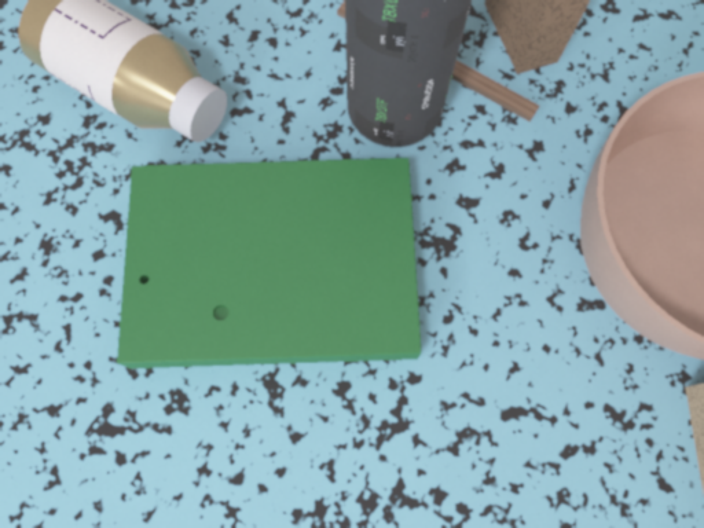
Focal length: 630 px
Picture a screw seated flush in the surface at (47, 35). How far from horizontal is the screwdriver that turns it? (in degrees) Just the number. 54
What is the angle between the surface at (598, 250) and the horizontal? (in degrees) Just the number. 84
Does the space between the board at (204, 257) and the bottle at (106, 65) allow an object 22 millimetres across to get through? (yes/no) no
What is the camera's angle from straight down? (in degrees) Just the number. 17
